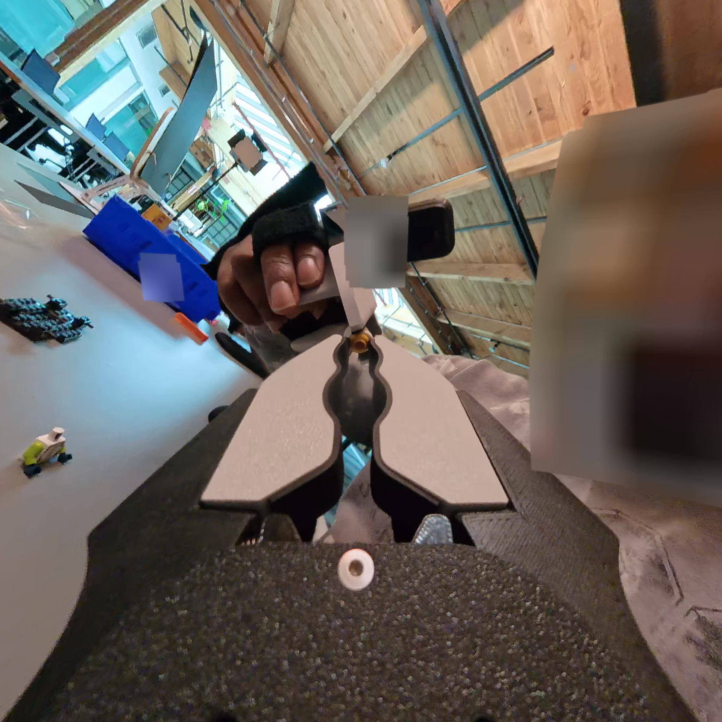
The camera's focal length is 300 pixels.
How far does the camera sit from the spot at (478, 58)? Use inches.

Somewhere near 95.4 inches.

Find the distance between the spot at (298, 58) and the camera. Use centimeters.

404.0 centimeters, roughly.

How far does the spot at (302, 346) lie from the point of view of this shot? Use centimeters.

19.3 centimeters, roughly.

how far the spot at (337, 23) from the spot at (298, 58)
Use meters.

I'd say 1.151 meters.

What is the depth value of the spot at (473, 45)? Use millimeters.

Maybe 2382 millimeters.

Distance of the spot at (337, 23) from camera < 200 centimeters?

No

